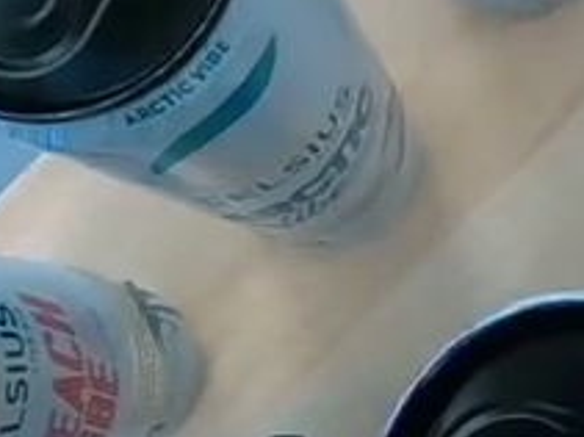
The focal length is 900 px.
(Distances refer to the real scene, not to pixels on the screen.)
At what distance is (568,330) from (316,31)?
70 mm

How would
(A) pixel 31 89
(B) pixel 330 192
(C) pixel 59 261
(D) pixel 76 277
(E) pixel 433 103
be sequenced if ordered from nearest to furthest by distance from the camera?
(A) pixel 31 89 → (B) pixel 330 192 → (D) pixel 76 277 → (E) pixel 433 103 → (C) pixel 59 261

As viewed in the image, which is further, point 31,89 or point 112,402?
point 112,402

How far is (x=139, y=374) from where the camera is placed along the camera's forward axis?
23.5 centimetres

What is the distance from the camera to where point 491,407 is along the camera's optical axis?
0.101 meters

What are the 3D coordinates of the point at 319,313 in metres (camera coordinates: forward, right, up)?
(0.271, 0.009, -0.029)

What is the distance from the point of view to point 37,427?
19.2cm

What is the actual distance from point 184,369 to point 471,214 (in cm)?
9.4

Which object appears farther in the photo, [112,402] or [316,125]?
[112,402]

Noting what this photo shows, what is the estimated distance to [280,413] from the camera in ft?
0.884

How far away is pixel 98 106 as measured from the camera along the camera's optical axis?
0.402 ft

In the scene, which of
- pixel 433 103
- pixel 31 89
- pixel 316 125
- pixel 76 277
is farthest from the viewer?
pixel 433 103

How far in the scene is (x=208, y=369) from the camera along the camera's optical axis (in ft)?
0.910

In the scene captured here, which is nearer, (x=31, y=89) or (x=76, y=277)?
(x=31, y=89)

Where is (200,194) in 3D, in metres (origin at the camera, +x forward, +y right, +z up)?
(0.170, -0.016, 0.004)

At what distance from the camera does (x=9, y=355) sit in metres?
0.182

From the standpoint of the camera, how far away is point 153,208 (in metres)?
0.289

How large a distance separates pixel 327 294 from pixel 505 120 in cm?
7.4

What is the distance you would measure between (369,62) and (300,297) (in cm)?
9.7

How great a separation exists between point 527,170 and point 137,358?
0.120 m

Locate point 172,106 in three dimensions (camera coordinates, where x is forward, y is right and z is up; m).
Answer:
(0.128, -0.015, 0.015)

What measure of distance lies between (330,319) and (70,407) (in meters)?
0.089

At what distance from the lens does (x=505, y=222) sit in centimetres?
25.9
